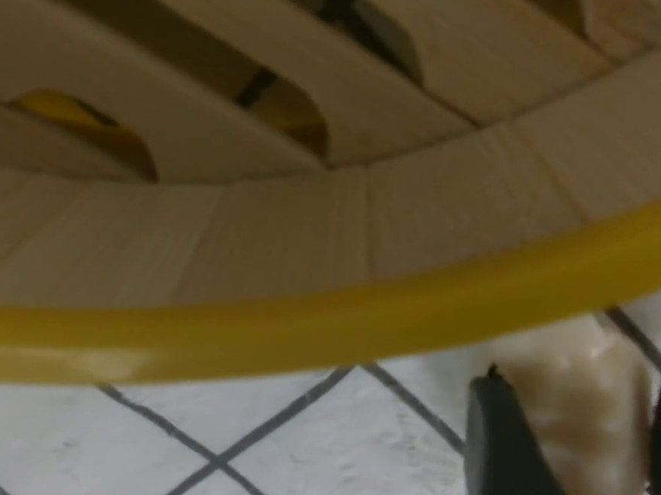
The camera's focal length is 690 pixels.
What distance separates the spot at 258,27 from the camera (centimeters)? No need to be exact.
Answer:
8 cm
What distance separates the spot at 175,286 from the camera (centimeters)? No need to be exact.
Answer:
6 cm
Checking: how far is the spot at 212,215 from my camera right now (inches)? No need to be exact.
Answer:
3 in
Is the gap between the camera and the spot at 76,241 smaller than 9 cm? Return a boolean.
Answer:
true
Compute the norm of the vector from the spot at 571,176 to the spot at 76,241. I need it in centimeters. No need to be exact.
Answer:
5 cm
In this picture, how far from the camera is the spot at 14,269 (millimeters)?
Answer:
63 mm
